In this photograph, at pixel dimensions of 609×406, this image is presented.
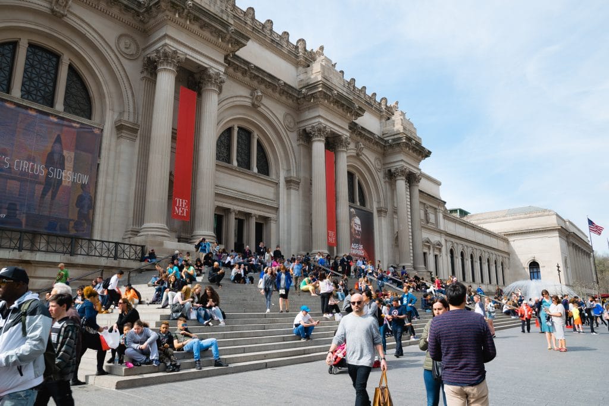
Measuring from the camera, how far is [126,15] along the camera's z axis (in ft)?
67.5

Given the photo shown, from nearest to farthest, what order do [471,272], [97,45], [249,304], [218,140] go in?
[249,304] < [97,45] < [218,140] < [471,272]

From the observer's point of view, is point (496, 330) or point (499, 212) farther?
point (499, 212)

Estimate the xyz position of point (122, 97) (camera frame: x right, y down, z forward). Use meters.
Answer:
(-8.06, -4.67, 20.34)

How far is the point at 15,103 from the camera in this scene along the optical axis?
16734 millimetres

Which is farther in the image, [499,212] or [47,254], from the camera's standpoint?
[499,212]

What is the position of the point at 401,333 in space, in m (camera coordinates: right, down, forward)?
(2.60, 3.52, 12.35)

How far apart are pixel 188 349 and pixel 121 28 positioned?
16.4 meters

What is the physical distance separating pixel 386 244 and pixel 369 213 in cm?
341

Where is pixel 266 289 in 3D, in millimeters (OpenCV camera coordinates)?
(-1199, 2738, 14562)

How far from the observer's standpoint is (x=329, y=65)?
30578 millimetres

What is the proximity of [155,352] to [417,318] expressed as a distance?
1335cm

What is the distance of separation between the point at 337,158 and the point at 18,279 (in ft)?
91.4

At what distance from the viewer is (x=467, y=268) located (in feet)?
182

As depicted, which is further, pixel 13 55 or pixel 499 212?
pixel 499 212

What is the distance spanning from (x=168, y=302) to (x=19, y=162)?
28.7 feet

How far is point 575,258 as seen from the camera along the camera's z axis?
78.9 metres

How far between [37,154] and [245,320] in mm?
10342

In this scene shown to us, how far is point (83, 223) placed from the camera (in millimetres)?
17922

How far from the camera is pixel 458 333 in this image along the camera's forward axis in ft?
12.9

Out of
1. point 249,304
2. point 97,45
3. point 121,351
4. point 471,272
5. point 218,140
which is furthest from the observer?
point 471,272

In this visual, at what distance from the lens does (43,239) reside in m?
16.5

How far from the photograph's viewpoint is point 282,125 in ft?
94.6
